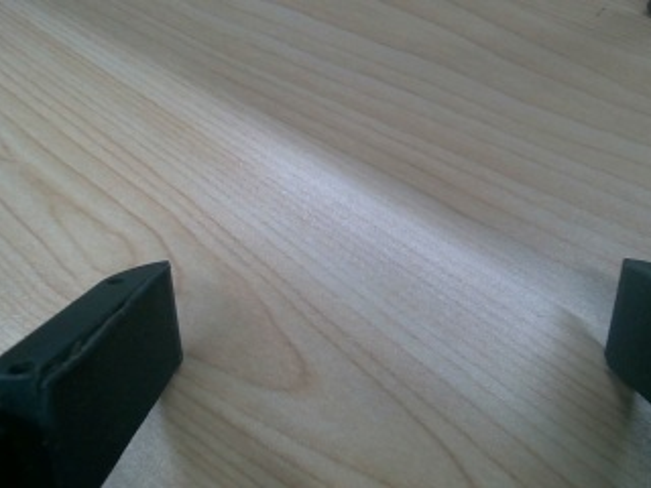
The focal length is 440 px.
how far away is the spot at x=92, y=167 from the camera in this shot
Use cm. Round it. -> About 15 centimeters.
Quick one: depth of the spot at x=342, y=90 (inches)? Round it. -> About 7 inches.
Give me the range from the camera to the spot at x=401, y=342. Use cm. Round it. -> About 12 centimeters.
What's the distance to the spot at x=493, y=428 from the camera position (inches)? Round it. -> About 4 inches.
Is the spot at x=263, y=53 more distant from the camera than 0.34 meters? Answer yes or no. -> No.
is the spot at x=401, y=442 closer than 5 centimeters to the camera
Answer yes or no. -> No.
